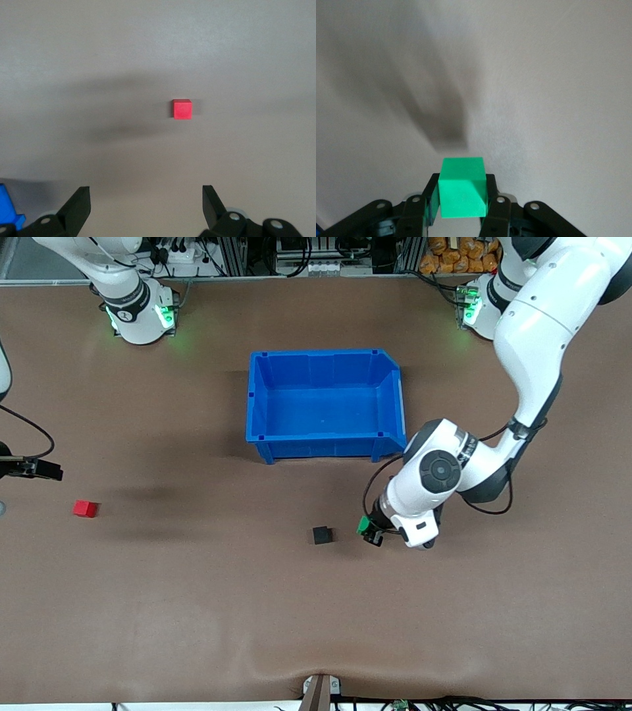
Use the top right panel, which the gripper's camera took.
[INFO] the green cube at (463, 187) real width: 3.4 centimeters
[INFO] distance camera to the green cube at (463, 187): 13.8 centimeters
